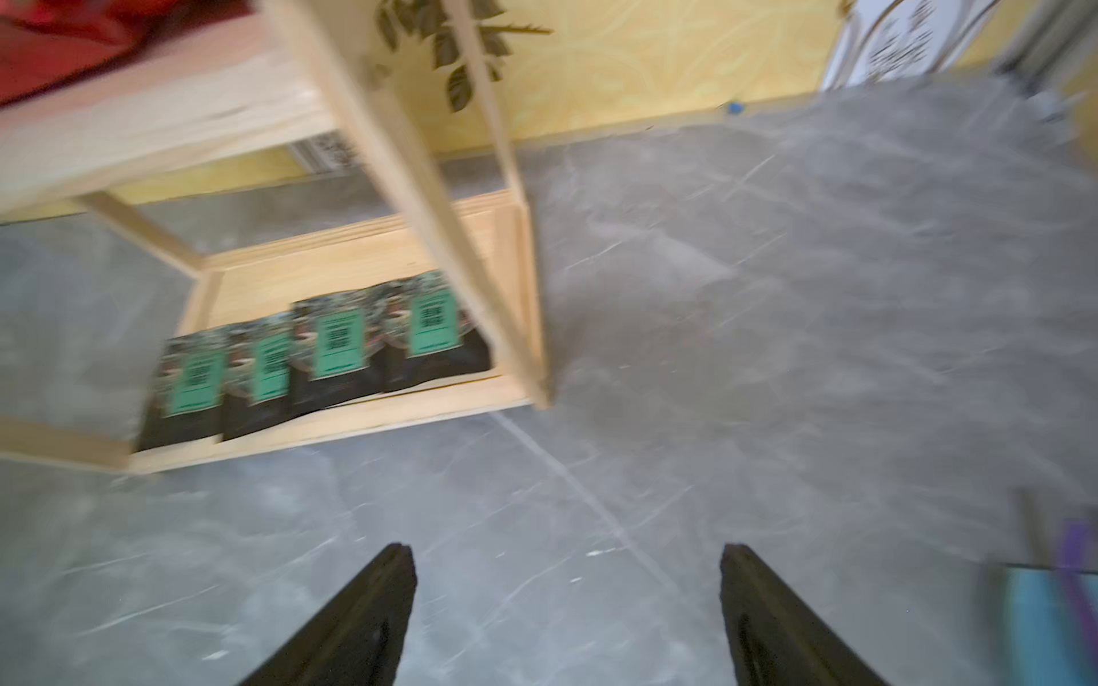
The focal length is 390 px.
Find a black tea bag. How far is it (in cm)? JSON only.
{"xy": [257, 377], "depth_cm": 28.7}
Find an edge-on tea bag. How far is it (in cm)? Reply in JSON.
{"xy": [436, 346], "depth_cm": 27.7}
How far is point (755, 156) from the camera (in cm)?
34.3
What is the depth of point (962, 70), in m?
0.353
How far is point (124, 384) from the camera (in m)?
0.339
